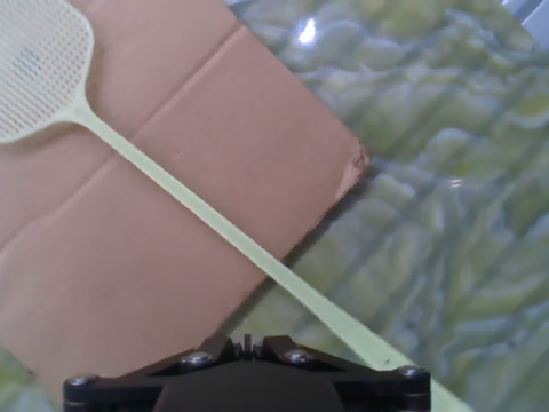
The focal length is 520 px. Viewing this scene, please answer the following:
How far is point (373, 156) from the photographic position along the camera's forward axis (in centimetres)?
39.5

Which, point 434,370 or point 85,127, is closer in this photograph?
point 85,127

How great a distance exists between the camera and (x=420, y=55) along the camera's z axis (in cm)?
40.0

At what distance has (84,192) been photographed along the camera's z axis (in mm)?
363

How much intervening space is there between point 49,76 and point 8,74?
0.092 ft

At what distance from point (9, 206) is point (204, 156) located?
140 millimetres

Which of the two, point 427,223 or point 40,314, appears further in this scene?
point 427,223

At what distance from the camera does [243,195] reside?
1.225ft

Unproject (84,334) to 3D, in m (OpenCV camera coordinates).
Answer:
(-0.133, 0.090, 0.359)

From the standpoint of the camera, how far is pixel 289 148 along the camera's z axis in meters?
0.38

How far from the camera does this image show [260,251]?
14.62 inches

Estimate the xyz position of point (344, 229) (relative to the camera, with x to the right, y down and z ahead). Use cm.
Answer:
(5.3, 1.8, 39.1)

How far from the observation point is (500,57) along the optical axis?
1.336ft

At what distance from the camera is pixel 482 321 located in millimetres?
401

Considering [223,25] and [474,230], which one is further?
[474,230]

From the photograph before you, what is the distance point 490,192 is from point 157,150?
0.25 metres

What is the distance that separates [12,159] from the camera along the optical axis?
0.36 meters

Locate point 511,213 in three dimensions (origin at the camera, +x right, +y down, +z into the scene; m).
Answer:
(0.183, 0.006, 0.406)

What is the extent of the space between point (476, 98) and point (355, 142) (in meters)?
0.11

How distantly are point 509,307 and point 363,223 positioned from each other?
0.426ft

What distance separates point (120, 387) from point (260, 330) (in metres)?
0.27
